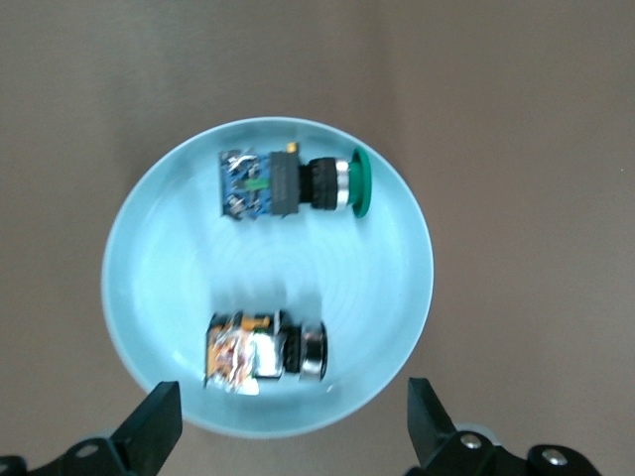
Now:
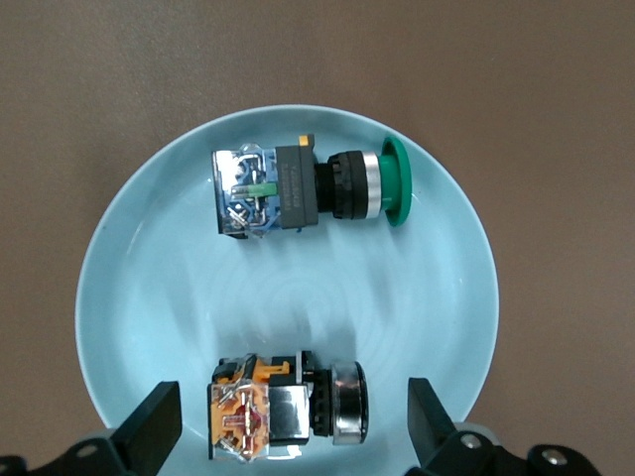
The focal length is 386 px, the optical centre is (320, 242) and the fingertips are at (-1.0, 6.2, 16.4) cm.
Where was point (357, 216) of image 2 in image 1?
[329, 209]
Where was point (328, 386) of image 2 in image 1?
[298, 337]
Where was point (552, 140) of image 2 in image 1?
[488, 156]
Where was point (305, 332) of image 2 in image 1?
[282, 296]
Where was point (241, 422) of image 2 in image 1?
[230, 361]
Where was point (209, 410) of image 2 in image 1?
[206, 351]
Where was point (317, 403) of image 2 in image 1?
[289, 348]
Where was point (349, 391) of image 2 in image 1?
[314, 342]
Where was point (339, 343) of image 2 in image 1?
[309, 305]
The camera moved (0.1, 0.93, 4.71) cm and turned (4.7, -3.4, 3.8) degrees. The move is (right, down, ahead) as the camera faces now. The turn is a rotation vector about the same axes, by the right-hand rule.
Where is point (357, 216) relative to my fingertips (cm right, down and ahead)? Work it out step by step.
In image 1: (329, 209)
Lens distortion: small
With the camera's turn undone = (329, 209) rotated by (-4.7, 3.4, -3.8) degrees = (351, 239)
Parallax in y = 239 − 216 = 23 px
Pixels from centre = 239 − 242 = -3 px
Depth = (focal length × move down − pixels from centre × move ahead) ÷ parallax = (386 × 0.93 − (-3) × 4.71) ÷ 23 = (358.98 − (-14.13)) ÷ 23 = 373.11 ÷ 23 = 16.2 cm
Right of the camera = (x − centre x) × depth ÷ focal length = (357 − 320) × 16.2 ÷ 386 = 1.6 cm
Down from the camera = (y − centre y) × depth ÷ focal length = (216 − 242) × 16.2 ÷ 386 = -1.1 cm
Offset = (right, down, depth) − fingertips = (1.6, -1.1, 16.2) − (-1.0, 6.2, 16.4) = (2.6, -7.3, -0.2) cm
Between the fingers? no
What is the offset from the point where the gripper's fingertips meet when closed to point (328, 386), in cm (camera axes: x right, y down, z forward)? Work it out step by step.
In image 1: (298, 337)
Lens distortion: small, but the point shifts too little to triangulate reliably
Depth ≈ 16.7 cm
Right of the camera = (x − centre x) × depth ÷ focal length = (328 − 320) × 16.7 ÷ 386 = 0.3 cm
Down from the camera = (y − centre y) × depth ÷ focal length = (386 − 242) × 16.7 ÷ 386 = 6.2 cm
Offset = (right, down, depth) − fingertips = (0.3, 6.2, 16.7) − (-1.0, 6.2, 16.4) = (1.3, 0.0, 0.3) cm
Between the fingers? yes
